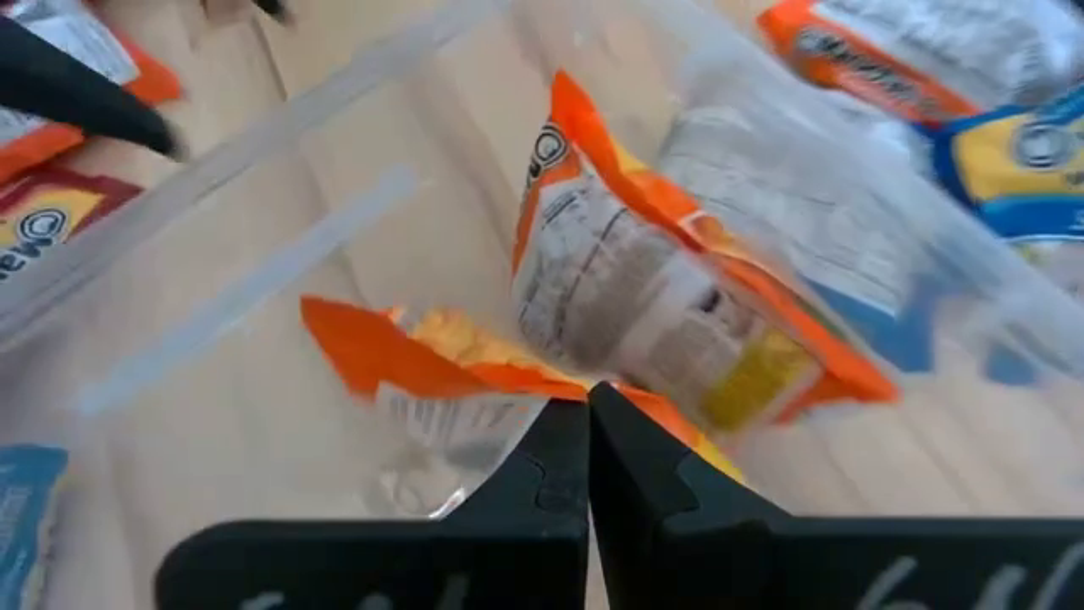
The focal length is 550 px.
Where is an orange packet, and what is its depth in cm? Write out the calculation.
Pixel: (652, 302)
Endpoints: (605, 370), (728, 232)
Size in pixels = sqrt((728 - 605)^2 + (370 - 232)^2) = 185 px
True size ≈ 5.6 cm
Depth = focal length * true size / size in pixels = 550 * 5.6 / 185 = 16.6 cm
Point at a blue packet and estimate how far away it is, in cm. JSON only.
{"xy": [31, 465], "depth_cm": 23.7}
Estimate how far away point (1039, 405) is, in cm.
23.9
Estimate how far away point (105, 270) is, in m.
0.297
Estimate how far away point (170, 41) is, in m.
0.351
